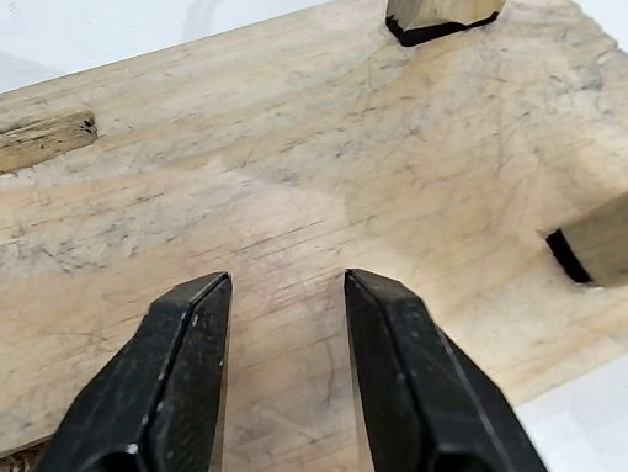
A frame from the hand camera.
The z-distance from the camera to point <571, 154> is 12.4 centimeters.
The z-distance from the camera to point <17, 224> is 10.6 centimeters.
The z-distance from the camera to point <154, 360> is 6.1 centimeters.
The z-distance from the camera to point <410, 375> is 6.1 centimeters.
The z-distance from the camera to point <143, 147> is 12.1 centimeters.
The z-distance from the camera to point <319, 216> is 11.3 centimeters.
